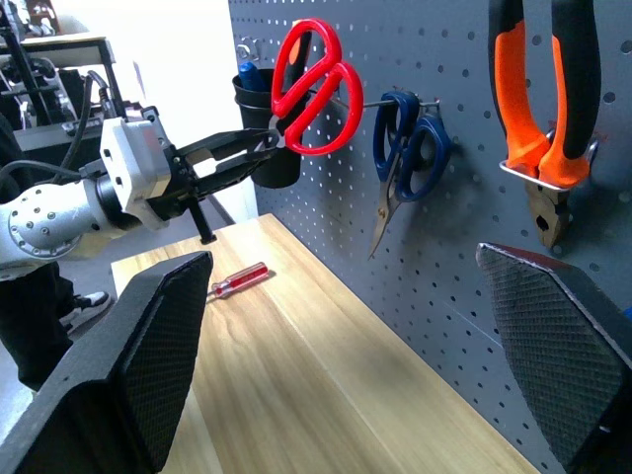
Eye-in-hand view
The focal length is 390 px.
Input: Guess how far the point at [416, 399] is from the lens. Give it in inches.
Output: Around 15.6 in.
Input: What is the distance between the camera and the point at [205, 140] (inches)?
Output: It's 12.2 in away.
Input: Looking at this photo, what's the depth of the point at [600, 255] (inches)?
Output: That's 9.1 in.
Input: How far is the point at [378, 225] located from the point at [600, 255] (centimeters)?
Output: Somewhere around 18.7 cm.
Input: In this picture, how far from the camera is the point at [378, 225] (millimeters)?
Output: Its depth is about 382 mm.
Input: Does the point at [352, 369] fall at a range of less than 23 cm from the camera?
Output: No.
